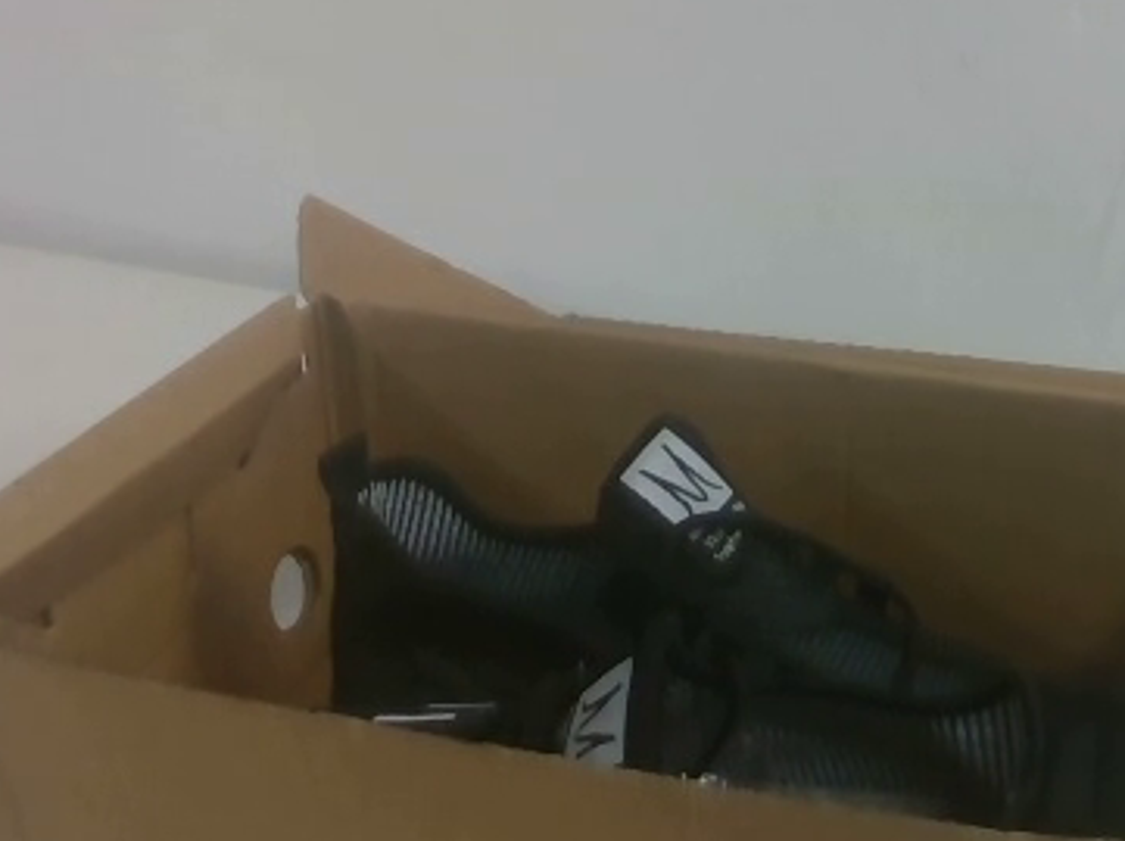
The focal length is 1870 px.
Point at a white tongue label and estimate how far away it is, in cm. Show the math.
Pixel: (674, 478)
Edges: (643, 452), (713, 513)
Size in the image = √((713 - 643)² + (513 - 452)²) = 93 px
Physical size ≈ 2.6 cm
Depth = focal length × physical size / size in the image = 1870 × 2.6 / 93 = 52.3 cm
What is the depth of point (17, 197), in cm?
100.7
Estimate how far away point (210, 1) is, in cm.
90.4
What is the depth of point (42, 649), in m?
0.495
